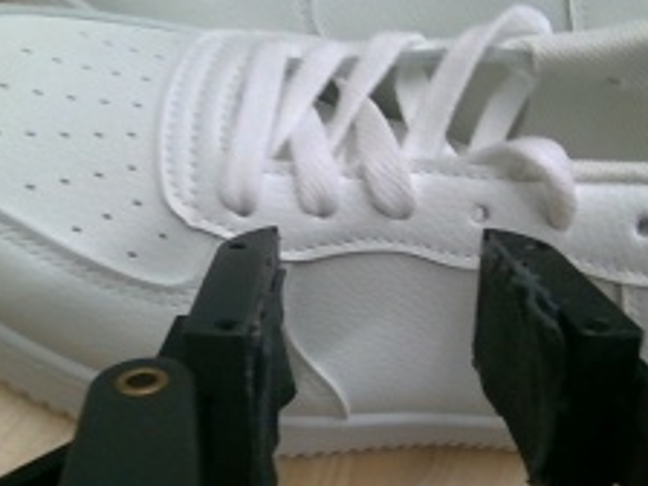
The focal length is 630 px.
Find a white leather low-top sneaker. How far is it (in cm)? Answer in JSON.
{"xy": [82, 143], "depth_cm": 13.4}
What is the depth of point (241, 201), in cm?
12.8
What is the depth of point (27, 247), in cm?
12.7
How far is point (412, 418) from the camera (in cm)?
15.1
